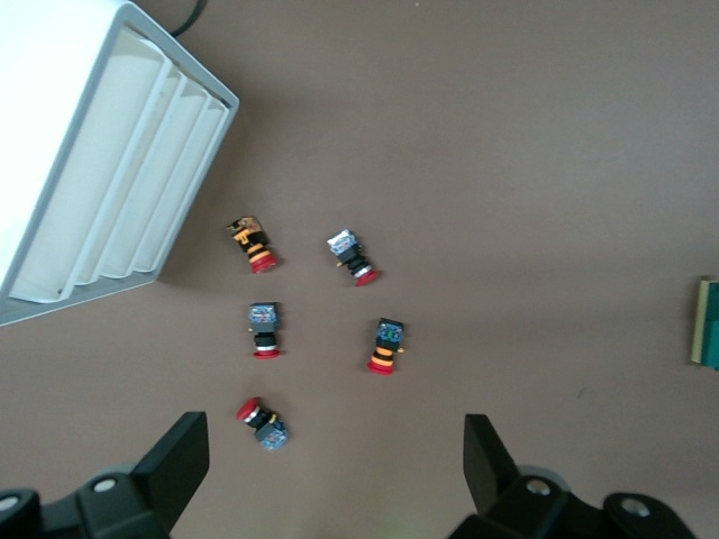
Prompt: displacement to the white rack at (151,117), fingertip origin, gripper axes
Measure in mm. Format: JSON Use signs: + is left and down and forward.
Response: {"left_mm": 200, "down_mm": -194, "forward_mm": 282}

